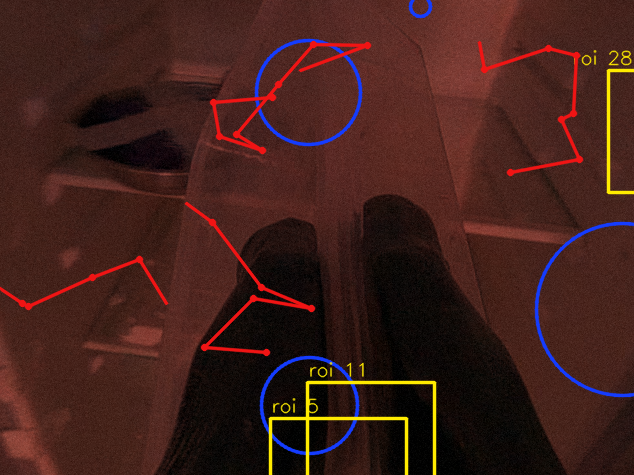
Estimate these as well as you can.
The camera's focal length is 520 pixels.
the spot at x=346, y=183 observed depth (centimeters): 10
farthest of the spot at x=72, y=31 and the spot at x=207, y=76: spot at x=207, y=76
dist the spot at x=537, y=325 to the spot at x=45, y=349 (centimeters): 38
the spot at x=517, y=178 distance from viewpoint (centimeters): 47
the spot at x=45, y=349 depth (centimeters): 40
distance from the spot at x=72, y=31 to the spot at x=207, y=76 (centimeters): 21
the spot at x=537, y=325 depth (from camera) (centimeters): 41
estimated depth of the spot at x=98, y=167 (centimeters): 36
